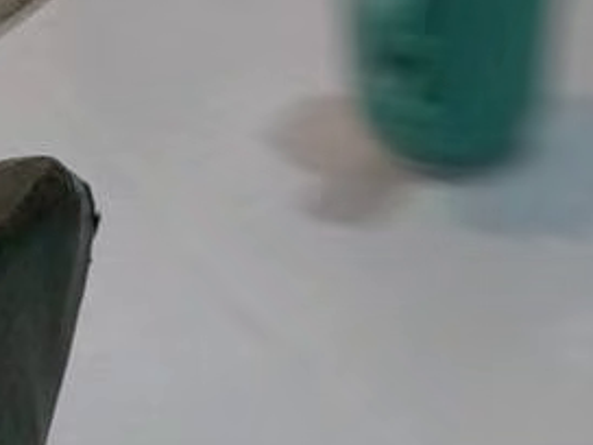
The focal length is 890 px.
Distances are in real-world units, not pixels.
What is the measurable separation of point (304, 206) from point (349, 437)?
0.113 metres

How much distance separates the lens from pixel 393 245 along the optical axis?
288 mm

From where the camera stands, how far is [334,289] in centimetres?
27.1

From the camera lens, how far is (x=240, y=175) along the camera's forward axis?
1.103 feet

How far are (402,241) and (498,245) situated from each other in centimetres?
3.1

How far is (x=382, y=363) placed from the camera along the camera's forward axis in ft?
0.785

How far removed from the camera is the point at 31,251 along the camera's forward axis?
8.2 cm

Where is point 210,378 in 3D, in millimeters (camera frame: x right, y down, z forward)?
(-23, 41, 239)

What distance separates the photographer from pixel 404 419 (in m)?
0.221

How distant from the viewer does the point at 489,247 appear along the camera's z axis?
0.283 meters

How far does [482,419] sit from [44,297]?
0.153 meters

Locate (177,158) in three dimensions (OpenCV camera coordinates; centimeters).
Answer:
(-4.7, -2.6, 35.3)

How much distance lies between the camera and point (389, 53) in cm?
28.3

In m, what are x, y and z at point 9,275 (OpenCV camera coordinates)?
(-0.025, 0.004, 0.077)

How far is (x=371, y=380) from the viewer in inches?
9.20
